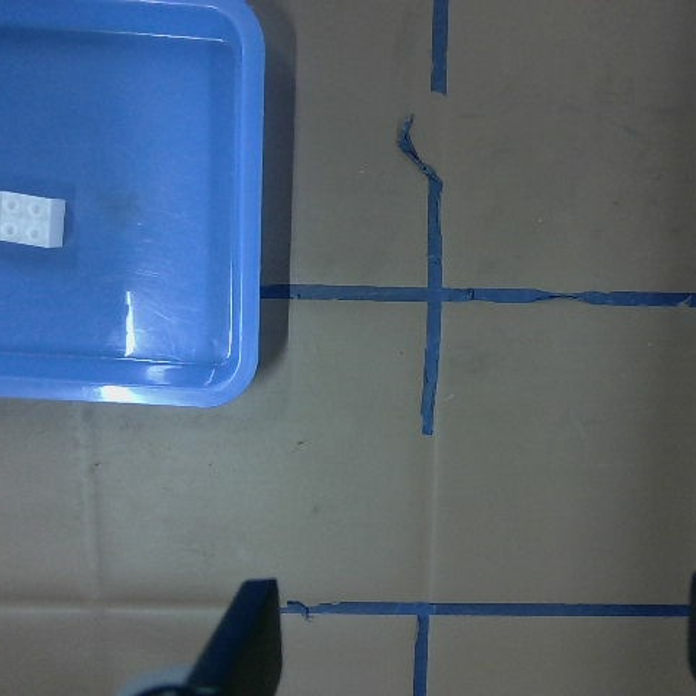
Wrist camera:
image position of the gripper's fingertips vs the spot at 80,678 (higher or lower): higher
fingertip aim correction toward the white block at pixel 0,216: 0.29 meters left; 0.12 meters up
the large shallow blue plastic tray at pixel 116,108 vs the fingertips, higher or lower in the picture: higher
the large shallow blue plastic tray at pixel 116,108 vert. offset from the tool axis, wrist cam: 0.19 meters up
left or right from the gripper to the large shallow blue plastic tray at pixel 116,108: left
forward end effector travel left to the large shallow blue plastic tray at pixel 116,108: 0.30 meters
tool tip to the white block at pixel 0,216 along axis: 0.29 meters
